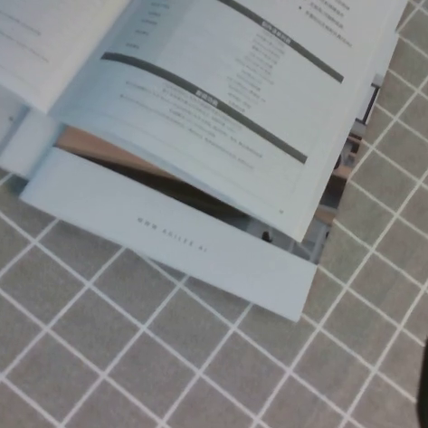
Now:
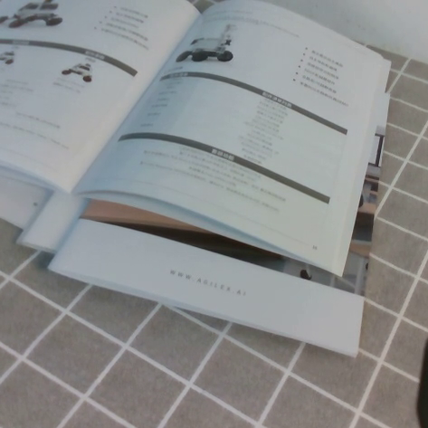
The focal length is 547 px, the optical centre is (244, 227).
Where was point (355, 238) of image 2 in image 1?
[322, 204]
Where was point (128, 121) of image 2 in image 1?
[112, 34]
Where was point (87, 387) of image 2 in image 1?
[49, 319]
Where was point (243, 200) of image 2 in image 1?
[220, 153]
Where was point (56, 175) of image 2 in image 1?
[34, 94]
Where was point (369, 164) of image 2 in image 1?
[356, 120]
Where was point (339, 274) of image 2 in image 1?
[299, 240]
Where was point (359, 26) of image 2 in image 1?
out of view
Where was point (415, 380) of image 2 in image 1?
[346, 349]
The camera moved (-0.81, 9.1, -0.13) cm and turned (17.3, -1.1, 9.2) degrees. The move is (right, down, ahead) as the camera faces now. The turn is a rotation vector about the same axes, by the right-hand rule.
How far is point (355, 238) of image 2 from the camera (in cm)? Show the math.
In image 1: (322, 204)
Lens distortion: small
With the camera's turn undone = (322, 204) rotated by (-17.3, 1.1, -9.2) degrees = (344, 358)
Disparity in y = 358 − 238 = 120 px
Pixels from centre = 358 − 227 = 131 px
Depth = (focal length × move down − pixels from centre × move ahead) / disparity = (547 × 9.1 − 131 × (-0.13)) / 120 = (4977.7 − (-17.03)) / 120 = 4994.73 / 120 = 41.6 cm
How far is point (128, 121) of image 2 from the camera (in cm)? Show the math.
In image 1: (112, 34)
Lens distortion: small
With the camera's turn undone = (112, 34) rotated by (-17.3, 1.1, -9.2) degrees = (115, 227)
Disparity in y = 227 − 121 = 106 px
Pixels from centre = 227 − 227 = 0 px
Depth = (focal length × move down − pixels from centre × move ahead) / disparity = (547 × 9.1 − 0 × (-0.13)) / 106 = (4977.7 − 0) / 106 = 4977.7 / 106 = 47.0 cm
